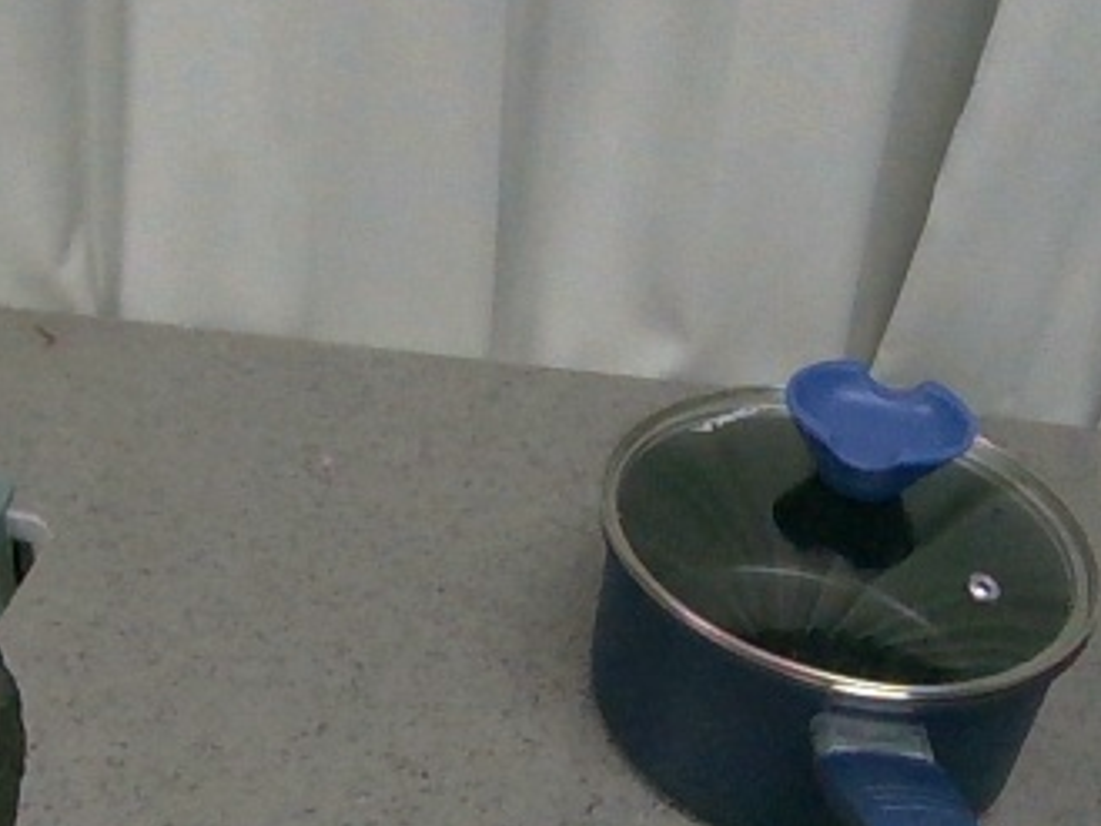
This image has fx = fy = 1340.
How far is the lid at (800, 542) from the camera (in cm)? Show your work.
Real size ≈ 16.1 cm
Edges: (608, 502), (1093, 604)
Apparent size = √((1093 − 608)² + (604 − 502)²) = 496 px
Depth = focal length × real size ÷ apparent size = 1340 × 16.1 ÷ 496 = 43.5 cm
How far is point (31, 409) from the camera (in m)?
0.66
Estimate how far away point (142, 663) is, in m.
0.51
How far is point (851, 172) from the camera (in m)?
0.63
